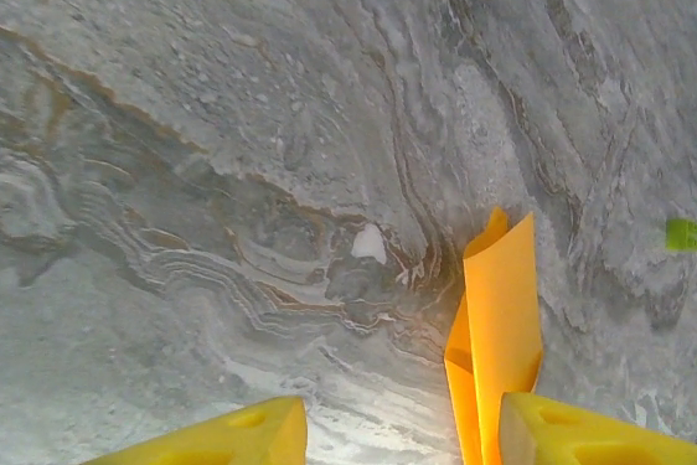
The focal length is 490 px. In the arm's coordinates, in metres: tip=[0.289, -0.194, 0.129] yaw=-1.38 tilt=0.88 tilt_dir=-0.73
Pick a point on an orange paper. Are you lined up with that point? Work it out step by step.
Orange paper: pixel (492, 354)
Going straight down, the gripper lands at: (182, 343)
Offset right in the picture ≈ 0.163 m
Offset up in the picture ≈ -0.023 m
Picture right, in the arm's axes = (cos(yaw), sin(yaw)) = (cos(-1.38), sin(-1.38)) = (0.190, -0.982)
Picture up, in the arm's axes = (-sin(yaw), cos(yaw)) = (0.982, 0.190)
Move = offset right × picture right + offset up × picture up = 0.163 × (0.190, -0.982) + (-0.023) × (0.982, 0.190) = (0.008, -0.164) m
Goal = tip + move = (0.289, -0.194) + (0.008, -0.164) = (0.297, -0.358) m
Distance to move = √(0.008² + (-0.164)²) = 0.164 m
Lined up (within 0.02 m)? 0.164 ≥ 0.02, so no
